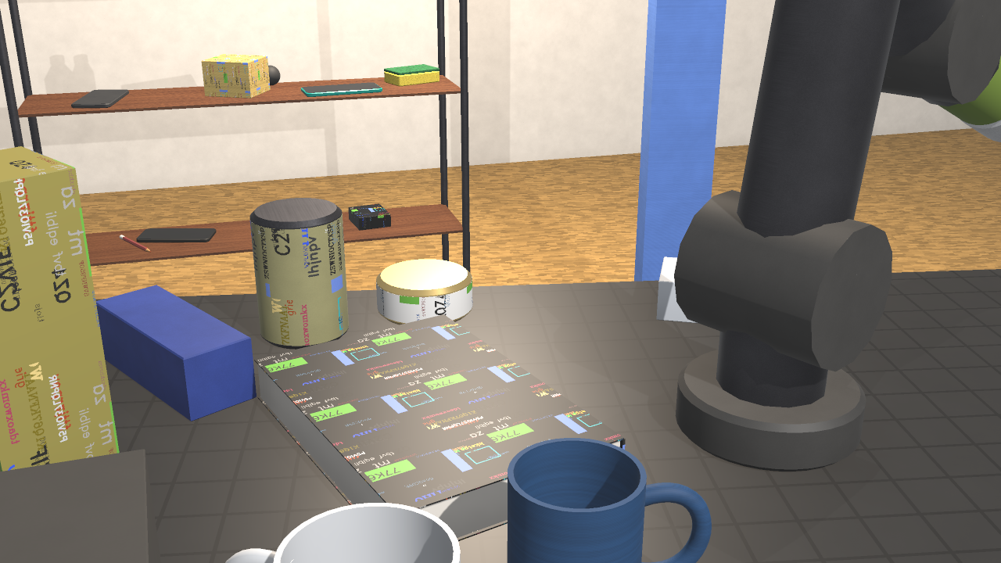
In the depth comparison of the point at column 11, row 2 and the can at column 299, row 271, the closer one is the can at column 299, row 271.
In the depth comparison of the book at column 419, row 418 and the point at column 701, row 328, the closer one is the book at column 419, row 418.
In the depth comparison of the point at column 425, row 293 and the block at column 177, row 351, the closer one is the block at column 177, row 351.
